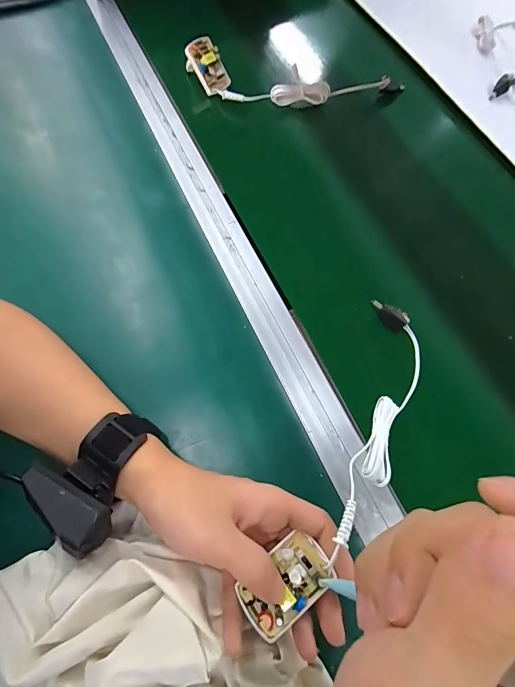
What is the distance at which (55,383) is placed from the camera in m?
0.266

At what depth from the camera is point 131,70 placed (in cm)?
53.5

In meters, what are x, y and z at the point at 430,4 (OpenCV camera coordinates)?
(0.352, -0.687, 0.726)

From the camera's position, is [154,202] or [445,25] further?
[445,25]

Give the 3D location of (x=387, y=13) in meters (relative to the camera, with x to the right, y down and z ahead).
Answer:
(0.256, -0.648, 0.704)

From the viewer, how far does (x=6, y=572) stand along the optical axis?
0.252m

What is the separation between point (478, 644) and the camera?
0.085 m

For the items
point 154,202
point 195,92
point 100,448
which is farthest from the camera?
point 195,92

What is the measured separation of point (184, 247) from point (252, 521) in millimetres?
275

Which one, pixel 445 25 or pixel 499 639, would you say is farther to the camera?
pixel 445 25

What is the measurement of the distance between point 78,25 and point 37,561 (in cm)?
74.9

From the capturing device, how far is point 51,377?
0.880 feet

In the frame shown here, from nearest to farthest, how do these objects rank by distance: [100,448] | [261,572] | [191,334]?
[261,572], [100,448], [191,334]

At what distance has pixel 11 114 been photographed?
0.499 metres

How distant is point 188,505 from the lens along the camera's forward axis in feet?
0.751

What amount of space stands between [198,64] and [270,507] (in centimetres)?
54.0

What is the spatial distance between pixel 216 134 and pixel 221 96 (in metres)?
0.068

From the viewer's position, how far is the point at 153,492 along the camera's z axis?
0.772ft

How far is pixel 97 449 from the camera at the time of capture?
0.806 ft

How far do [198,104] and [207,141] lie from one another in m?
0.051

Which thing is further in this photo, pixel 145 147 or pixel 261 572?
pixel 145 147

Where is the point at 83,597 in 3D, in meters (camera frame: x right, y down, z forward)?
(-0.110, 0.161, 0.226)

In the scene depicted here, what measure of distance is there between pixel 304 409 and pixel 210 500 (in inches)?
4.96
